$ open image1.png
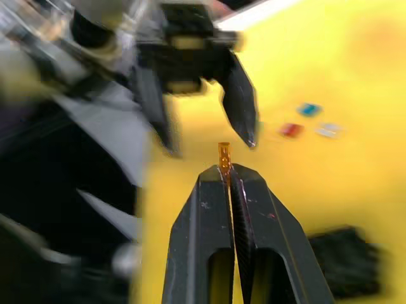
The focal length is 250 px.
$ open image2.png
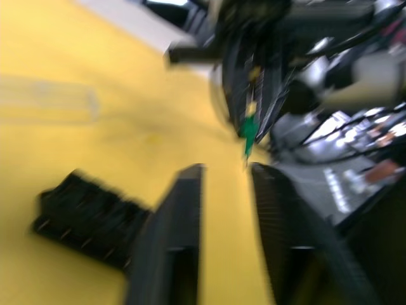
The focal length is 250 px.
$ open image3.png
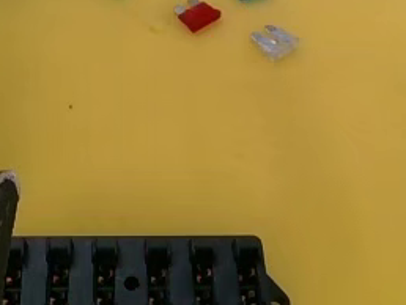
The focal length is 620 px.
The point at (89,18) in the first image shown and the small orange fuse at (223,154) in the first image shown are 22 cm apart.
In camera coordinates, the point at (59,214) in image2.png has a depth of 15 cm.
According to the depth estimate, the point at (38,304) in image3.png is 18 cm from the camera.
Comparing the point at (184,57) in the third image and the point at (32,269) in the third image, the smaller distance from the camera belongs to the point at (32,269) in the third image.
